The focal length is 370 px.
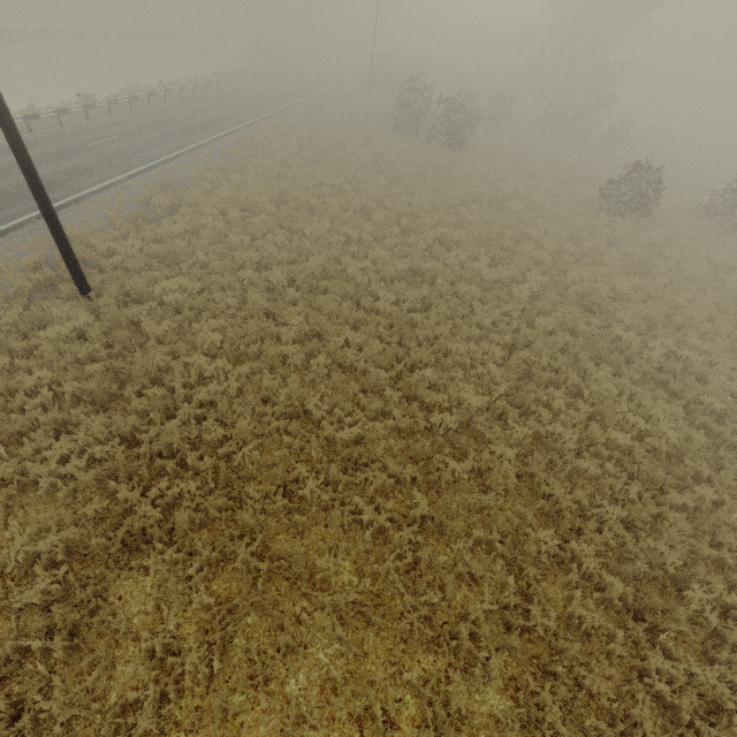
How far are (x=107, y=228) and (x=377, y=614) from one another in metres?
13.9

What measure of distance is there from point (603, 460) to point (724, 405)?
13.4 feet

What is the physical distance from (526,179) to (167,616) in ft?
88.5

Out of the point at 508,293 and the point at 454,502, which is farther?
the point at 508,293

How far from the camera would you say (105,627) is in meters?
5.12

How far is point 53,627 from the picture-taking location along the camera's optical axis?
16.4 feet

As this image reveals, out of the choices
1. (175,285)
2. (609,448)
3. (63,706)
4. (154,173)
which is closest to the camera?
(63,706)

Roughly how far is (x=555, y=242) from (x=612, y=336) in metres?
6.81

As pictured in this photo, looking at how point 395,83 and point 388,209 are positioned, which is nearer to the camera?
point 388,209

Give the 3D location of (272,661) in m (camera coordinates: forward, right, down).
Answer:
(4.77, -1.24, 3.79)

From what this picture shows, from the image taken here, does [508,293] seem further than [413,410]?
Yes

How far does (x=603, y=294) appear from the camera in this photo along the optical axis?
1312 centimetres

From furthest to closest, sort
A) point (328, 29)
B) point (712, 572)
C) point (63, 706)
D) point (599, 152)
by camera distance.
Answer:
point (328, 29)
point (599, 152)
point (712, 572)
point (63, 706)

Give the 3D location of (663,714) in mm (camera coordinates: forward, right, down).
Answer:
(5191, 4161, 4875)

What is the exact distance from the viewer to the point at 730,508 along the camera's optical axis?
7543mm

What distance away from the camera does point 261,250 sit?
12.8 meters

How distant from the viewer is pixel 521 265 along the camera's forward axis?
13922 mm

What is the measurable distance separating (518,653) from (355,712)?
2372mm

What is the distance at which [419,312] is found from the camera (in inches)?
456

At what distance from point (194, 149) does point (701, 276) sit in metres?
25.6

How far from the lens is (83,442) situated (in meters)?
6.79
